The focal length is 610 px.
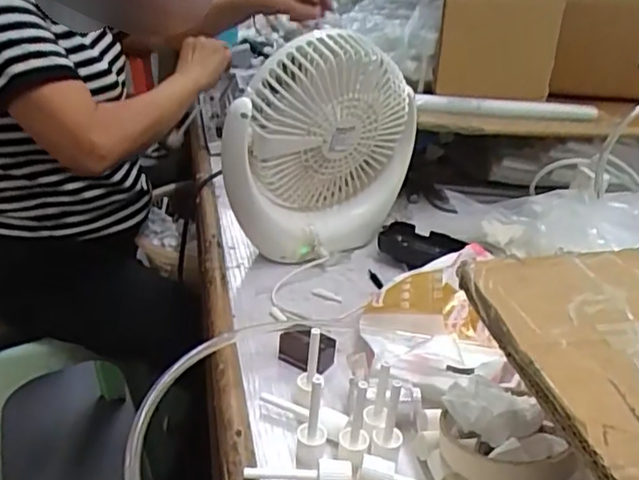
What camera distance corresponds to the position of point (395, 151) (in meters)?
0.62

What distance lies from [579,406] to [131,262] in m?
0.78

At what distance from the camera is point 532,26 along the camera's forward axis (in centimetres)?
76.9

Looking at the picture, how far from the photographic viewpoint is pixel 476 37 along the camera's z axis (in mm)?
742

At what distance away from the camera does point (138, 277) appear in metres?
0.92

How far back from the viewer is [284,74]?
0.52 meters

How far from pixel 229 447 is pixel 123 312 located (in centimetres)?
54.4

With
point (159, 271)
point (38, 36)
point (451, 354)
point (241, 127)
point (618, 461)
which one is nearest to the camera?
point (618, 461)

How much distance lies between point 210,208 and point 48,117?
19.8cm

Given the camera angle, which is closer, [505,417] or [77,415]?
[505,417]

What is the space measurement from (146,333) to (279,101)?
487 millimetres

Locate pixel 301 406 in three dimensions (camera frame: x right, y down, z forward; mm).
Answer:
(-12, 115, 423)

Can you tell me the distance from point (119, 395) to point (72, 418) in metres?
0.12

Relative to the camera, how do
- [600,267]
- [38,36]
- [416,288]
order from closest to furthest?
1. [600,267]
2. [416,288]
3. [38,36]

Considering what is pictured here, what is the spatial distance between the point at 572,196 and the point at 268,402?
0.38 metres

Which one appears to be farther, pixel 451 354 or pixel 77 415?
pixel 77 415

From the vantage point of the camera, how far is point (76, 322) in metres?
0.89

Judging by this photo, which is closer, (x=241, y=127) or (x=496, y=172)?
(x=241, y=127)

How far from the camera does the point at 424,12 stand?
0.70 metres

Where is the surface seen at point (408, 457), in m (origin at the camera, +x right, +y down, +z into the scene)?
(0.060, 0.146, 0.412)

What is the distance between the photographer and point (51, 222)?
0.85 meters

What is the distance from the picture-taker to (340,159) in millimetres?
595

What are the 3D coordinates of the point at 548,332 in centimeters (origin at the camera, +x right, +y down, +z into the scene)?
(11.5, 4.6, 30.7)
